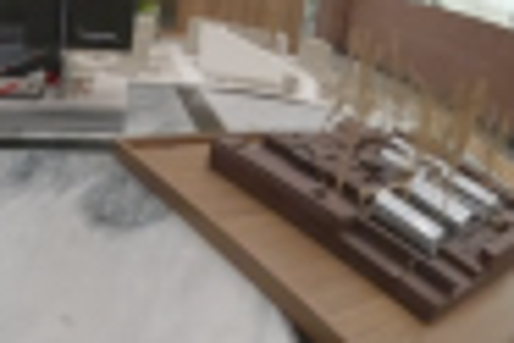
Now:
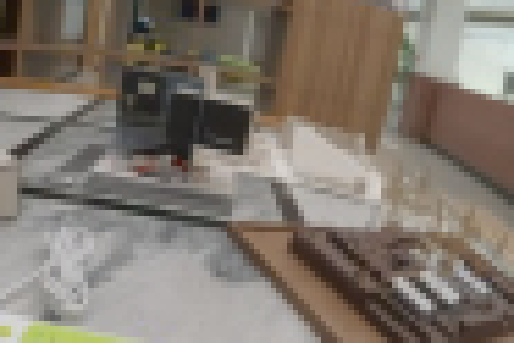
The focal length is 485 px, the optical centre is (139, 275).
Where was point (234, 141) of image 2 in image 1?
[117, 35]
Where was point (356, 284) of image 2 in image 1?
[321, 209]
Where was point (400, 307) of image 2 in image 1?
[395, 237]
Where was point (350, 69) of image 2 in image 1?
out of view
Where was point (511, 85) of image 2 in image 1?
out of view
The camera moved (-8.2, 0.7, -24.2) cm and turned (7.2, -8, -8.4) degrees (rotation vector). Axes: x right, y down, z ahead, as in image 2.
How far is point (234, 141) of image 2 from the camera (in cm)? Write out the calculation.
Match in image 1: (117, 35)
Lens distortion: too large to triangulate
Depth by eye ≈ 89.8 cm
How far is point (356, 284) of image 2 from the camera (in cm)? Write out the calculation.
Match in image 1: (321, 209)
Lens distortion: too large to triangulate
Depth by eye ≈ 62.0 cm
